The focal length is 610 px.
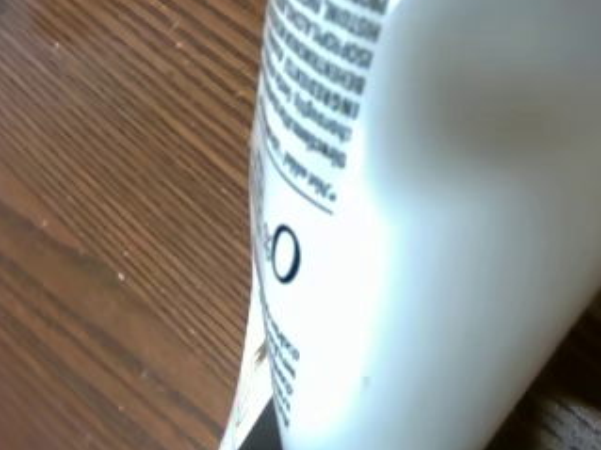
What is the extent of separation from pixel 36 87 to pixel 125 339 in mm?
71

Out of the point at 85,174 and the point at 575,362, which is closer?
the point at 575,362

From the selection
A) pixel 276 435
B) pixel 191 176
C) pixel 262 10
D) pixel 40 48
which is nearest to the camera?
pixel 276 435

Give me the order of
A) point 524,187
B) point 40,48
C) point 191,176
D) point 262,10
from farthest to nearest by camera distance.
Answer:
point 40,48 > point 191,176 > point 262,10 > point 524,187

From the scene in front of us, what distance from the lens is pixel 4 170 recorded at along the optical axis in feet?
0.61

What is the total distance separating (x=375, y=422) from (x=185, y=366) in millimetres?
104

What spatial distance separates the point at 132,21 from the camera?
13.8 centimetres

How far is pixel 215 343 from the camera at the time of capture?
0.15m

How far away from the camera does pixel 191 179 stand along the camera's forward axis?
139mm

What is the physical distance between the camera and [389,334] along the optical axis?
5.8 centimetres

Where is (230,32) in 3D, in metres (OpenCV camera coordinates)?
(-0.014, -0.038, 0.122)

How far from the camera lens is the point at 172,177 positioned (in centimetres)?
14.3

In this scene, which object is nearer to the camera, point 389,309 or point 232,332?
point 389,309

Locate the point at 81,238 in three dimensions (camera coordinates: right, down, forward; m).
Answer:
(-0.058, 0.003, 0.170)

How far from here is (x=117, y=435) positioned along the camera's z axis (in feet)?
0.60

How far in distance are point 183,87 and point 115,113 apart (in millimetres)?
25

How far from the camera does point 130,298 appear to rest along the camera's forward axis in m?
0.16

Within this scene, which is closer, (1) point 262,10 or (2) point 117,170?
(1) point 262,10

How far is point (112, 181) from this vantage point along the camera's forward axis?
0.514 feet

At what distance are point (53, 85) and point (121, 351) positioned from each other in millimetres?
72

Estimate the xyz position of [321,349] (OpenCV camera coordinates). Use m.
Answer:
(0.002, 0.012, 0.062)

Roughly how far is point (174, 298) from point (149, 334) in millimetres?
16

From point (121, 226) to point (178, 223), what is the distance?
2.1 cm
